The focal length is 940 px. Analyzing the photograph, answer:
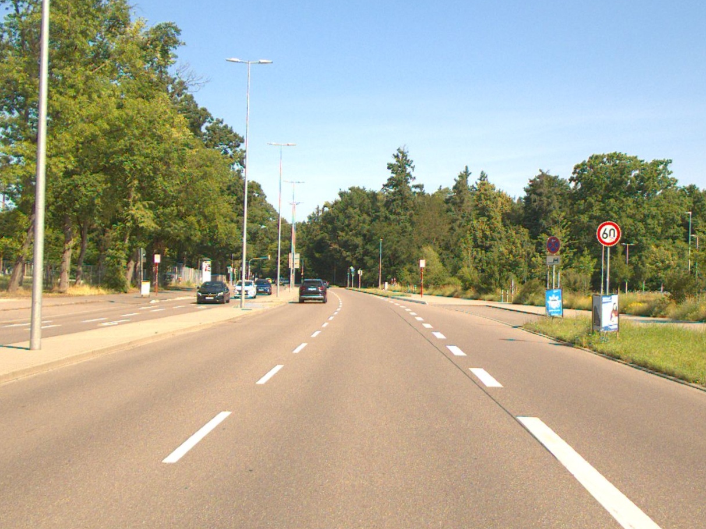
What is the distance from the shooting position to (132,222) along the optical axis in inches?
3094

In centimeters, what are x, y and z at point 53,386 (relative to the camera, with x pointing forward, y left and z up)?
(1363, 422, -164)

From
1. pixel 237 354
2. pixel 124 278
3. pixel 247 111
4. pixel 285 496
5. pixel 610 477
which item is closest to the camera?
pixel 285 496

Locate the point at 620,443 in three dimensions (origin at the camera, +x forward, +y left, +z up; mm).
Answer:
(8977, -2600, -1666)

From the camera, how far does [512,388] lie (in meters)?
13.5

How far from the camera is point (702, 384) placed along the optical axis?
14660mm

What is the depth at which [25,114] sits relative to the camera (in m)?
59.2

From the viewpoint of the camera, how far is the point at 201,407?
11379 mm

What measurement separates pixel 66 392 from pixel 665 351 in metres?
11.1

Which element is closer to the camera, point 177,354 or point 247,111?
point 177,354

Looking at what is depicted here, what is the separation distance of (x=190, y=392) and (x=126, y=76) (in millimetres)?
61821

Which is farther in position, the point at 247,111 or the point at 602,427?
the point at 247,111

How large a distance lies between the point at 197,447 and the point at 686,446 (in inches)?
185

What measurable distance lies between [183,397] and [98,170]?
5940cm

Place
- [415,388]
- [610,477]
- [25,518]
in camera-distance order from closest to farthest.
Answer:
[25,518] < [610,477] < [415,388]

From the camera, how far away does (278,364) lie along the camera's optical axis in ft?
56.4

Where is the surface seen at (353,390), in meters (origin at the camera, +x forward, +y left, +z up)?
(13.21, -0.02, -1.68)

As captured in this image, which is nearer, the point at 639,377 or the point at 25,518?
the point at 25,518

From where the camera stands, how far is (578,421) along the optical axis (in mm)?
10423

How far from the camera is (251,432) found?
9.61 metres

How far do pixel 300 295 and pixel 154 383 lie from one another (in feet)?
157

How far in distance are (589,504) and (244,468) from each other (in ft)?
9.31

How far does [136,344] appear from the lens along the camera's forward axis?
2137 cm
